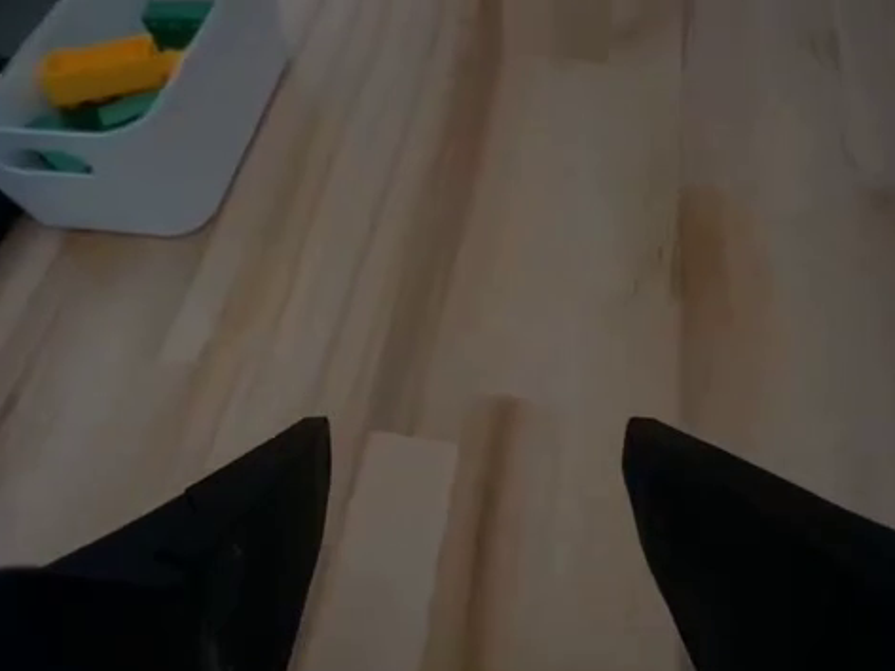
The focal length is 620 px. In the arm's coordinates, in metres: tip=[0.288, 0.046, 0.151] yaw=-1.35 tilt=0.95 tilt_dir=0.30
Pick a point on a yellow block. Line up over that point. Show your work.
Yellow block: pixel (116, 67)
Where the gripper would land: (498, 616)
Offset right in the picture ≈ -0.210 m
Offset up in the picture ≈ 0.296 m
Picture right, in the arm's axes = (cos(yaw), sin(yaw)) = (cos(-1.35), sin(-1.35)) = (0.219, -0.976)
Picture up, in the arm's axes = (-sin(yaw), cos(yaw)) = (0.976, 0.219)
Move = offset right × picture right + offset up × picture up = -0.210 × (0.219, -0.976) + 0.296 × (0.976, 0.219) = (0.243, 0.270) m
Target = tip + move = (0.288, 0.046) + (0.243, 0.270) = (0.531, 0.316) m
Length of the move = √(0.243² + 0.270²) = 0.363 m
Already lined up (within 0.02 m)? 0.363 ≥ 0.02, so no
